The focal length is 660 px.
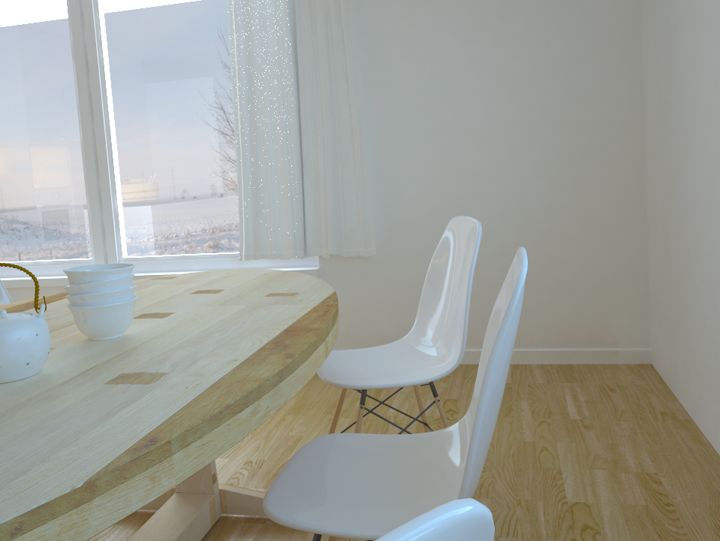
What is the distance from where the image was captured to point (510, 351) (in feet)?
3.67

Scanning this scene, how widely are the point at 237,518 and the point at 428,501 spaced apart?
43.1 inches

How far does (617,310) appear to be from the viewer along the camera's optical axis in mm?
3403

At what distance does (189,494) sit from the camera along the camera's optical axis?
2107 mm

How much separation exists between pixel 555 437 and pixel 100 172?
295 centimetres

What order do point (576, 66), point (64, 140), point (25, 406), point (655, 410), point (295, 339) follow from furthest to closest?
point (64, 140) → point (576, 66) → point (655, 410) → point (295, 339) → point (25, 406)

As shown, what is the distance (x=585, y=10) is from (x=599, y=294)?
4.63 feet

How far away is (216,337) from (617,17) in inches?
107

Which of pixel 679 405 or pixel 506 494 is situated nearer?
pixel 506 494

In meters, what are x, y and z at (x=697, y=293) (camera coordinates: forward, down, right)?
(2.50, 0.08, 1.26)

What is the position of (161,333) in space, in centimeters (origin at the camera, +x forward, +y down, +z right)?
(150, 14, -45)

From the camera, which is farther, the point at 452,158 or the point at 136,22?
the point at 136,22

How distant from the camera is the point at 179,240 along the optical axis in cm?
395

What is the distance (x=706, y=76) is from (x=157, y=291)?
1950 millimetres

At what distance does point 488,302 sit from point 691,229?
1203 mm

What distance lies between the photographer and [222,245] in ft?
12.8

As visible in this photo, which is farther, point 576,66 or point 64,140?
point 64,140

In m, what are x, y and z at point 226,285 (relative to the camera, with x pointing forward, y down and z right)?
(2.11, 0.05, -0.42)

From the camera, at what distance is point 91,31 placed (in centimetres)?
383

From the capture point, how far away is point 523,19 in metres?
3.27

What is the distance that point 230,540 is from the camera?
2.01 metres

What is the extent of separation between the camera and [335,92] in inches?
136

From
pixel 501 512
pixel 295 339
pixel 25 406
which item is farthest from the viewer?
pixel 501 512
